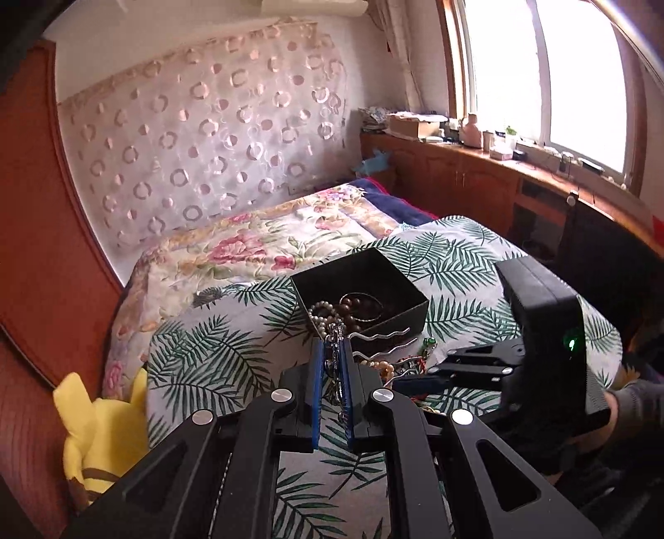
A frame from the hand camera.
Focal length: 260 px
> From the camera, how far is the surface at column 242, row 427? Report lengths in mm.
It's roughly 61 millimeters from the lens.
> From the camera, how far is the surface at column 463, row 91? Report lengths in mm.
It's roughly 1367 millimeters from the lens.
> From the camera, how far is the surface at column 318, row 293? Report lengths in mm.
It's roughly 352 millimeters from the lens.
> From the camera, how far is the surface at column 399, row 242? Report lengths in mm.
It's roughly 462 millimeters from the lens.
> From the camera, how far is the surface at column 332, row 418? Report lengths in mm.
It's roughly 236 millimeters from the lens.
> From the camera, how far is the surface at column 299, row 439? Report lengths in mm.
It's roughly 63 millimeters from the lens.
